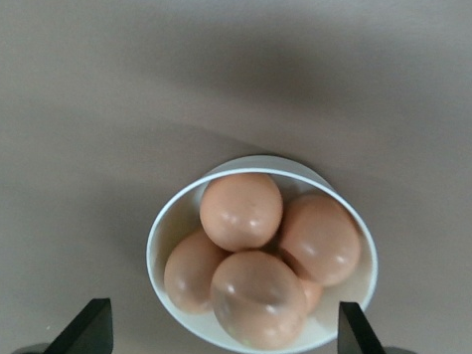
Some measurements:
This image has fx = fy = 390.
> how much further does the gripper need to advance to be level with the egg near (x=241, y=205)
20 mm
> What is the lateral distance, with direction, from the gripper tips to the egg near (x=241, y=205)?
right: 5 mm
> Per the end effector's camera, does it need to go up or down to point at the egg near (x=241, y=205)?
(A) up
(B) down
(A)
